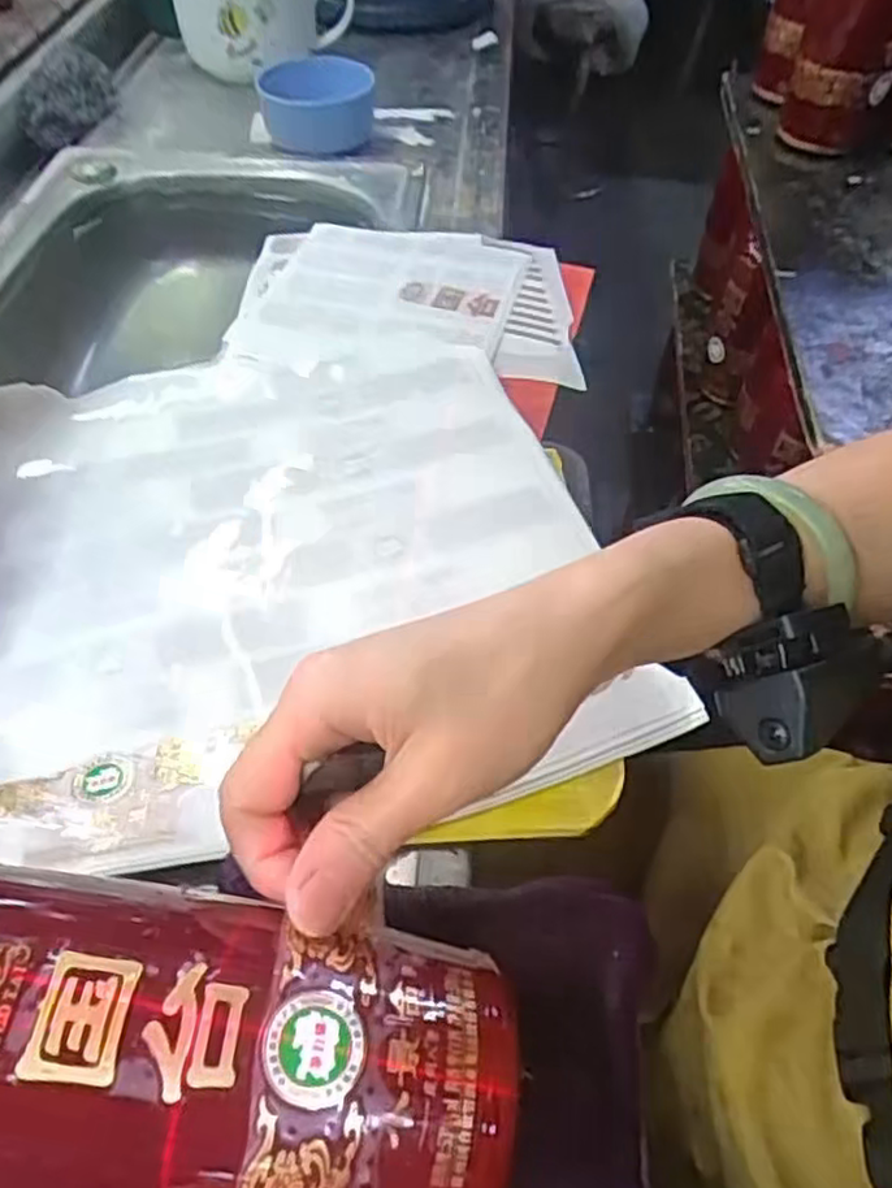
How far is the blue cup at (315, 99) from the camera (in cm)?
77.3
